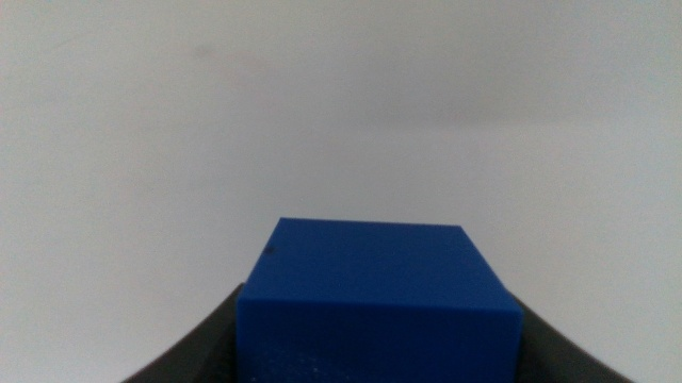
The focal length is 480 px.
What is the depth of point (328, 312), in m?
0.095
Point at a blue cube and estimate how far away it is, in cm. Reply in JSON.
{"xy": [375, 302], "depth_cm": 9.6}
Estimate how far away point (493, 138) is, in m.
0.225
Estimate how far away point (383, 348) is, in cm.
9.7
